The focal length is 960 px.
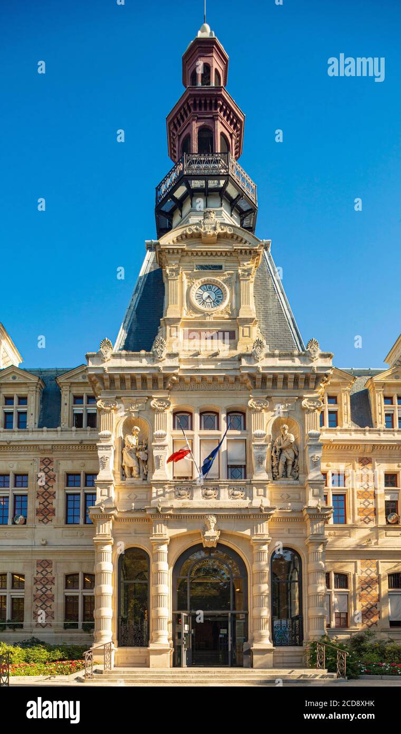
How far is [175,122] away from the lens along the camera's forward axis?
60062 millimetres

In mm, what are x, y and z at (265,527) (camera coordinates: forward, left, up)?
(44688, -3008, -7452)

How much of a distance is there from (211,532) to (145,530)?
3316mm

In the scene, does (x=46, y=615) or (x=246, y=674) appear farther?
(x=46, y=615)

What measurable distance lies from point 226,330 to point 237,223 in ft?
35.5

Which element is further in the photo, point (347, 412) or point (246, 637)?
point (347, 412)

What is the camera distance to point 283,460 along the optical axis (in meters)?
46.4

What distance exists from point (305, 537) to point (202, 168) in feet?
75.7

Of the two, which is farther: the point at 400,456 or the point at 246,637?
the point at 400,456

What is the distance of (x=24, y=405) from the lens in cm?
5438

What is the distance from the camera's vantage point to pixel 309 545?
146ft

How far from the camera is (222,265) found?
49.8 m

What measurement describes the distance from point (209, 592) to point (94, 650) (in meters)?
5.89

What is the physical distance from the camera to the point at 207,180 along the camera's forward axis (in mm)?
55688

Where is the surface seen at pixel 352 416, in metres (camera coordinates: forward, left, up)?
(53.91, -8.52, -2.80)

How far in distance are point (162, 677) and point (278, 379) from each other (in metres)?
15.2

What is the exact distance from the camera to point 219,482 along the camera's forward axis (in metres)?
45.2

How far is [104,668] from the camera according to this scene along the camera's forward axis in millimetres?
41375

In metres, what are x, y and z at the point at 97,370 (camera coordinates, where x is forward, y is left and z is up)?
(46.84, 5.03, -0.19)

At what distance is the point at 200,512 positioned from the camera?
44.7 m

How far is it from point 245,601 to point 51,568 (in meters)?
11.9
